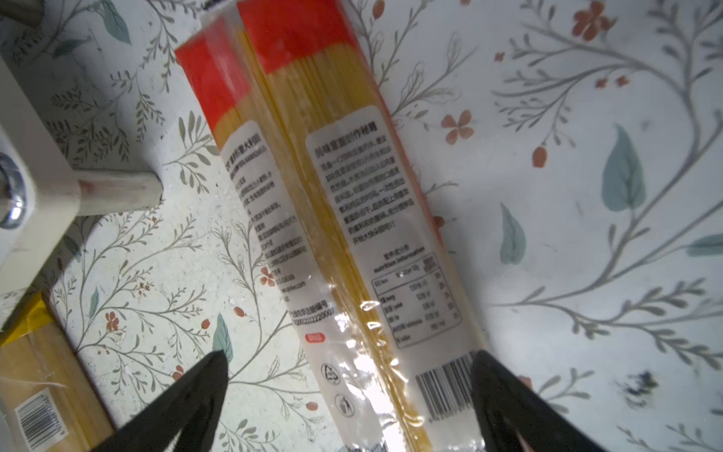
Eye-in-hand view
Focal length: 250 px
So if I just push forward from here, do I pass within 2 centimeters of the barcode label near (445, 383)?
no
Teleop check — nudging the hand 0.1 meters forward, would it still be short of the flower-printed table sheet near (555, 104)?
no
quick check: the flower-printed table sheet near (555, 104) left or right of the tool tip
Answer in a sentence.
The side of the gripper that the flower-printed table sheet near (555, 104) is on is the right.
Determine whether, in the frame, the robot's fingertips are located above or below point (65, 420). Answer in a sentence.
The robot's fingertips appear above point (65, 420) in the frame.
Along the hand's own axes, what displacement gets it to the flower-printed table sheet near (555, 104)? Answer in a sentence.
The fingertips will meet the flower-printed table sheet near (555, 104) after a gripper-frame move of 8.8 centimeters to the right, 8.1 centimeters up and 5.1 centimeters forward.
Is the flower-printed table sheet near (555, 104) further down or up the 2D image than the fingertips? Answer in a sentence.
In the 2D image, the flower-printed table sheet near (555, 104) appears further up.
